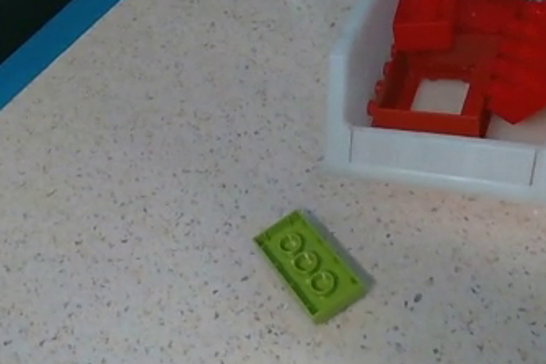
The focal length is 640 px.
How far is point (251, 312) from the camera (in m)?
0.35
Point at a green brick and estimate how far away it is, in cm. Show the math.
Location: (300, 253)
Edge pixels: (287, 283), (333, 249)
Apparent size = √((333 - 287)² + (283 - 249)²) = 57 px
Physical size ≈ 3.1 cm
Distance from the camera = focal length × physical size / apparent size = 640 × 3.1 / 57 = 34.8 cm
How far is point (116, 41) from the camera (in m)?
0.56
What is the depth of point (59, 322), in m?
0.40
